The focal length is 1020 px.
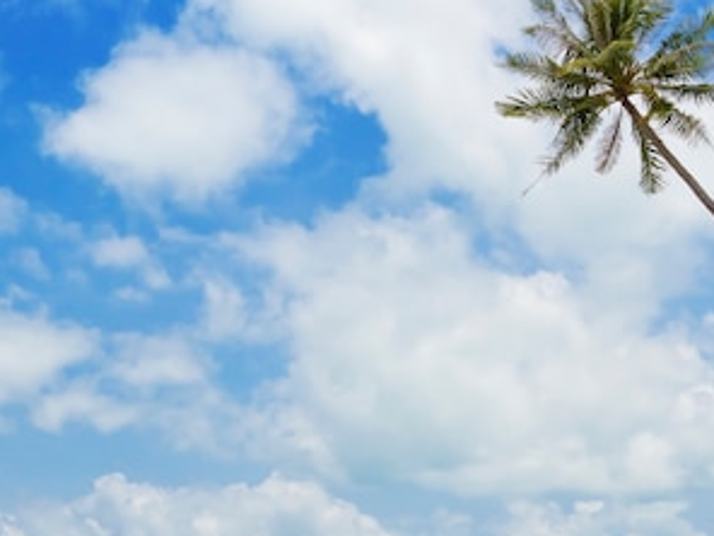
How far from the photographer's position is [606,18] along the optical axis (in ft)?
67.8

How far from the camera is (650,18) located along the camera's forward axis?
2082cm

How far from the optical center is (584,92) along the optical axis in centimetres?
2093

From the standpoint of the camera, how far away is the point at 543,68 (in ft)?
68.7

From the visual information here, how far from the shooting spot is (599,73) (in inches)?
814

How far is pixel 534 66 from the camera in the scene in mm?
21096

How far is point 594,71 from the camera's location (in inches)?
812

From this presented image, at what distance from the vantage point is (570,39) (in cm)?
2102

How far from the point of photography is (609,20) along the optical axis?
20.7 metres
